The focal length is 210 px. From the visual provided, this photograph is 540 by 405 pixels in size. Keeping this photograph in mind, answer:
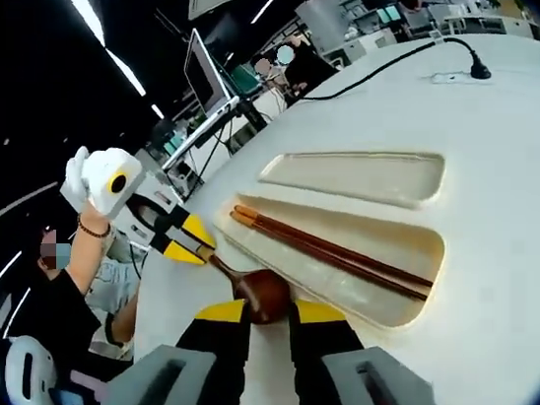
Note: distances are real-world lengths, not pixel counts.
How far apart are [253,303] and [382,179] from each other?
133 millimetres

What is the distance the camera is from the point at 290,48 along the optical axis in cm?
181.3

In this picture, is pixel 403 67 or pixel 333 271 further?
pixel 403 67

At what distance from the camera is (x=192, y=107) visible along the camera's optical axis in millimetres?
4008

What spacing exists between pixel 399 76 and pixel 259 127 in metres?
0.51

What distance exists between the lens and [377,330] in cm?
7.8

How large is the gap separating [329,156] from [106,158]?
0.25 metres

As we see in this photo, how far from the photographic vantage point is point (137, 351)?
182 mm

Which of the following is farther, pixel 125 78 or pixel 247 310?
pixel 125 78

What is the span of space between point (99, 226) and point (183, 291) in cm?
16.5

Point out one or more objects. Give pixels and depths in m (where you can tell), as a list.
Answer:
- plug (475, 70)
- bowl (264, 294): 0.123 m

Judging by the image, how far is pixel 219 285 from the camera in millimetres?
184

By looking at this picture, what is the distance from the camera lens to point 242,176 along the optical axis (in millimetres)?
367

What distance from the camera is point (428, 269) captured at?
7.8cm

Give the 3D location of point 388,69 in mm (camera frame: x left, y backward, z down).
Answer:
(-273, -349, -310)

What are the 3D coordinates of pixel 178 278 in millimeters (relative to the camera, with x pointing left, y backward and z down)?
(124, -249, 102)

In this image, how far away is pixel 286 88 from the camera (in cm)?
200.2

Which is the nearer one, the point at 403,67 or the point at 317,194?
the point at 317,194
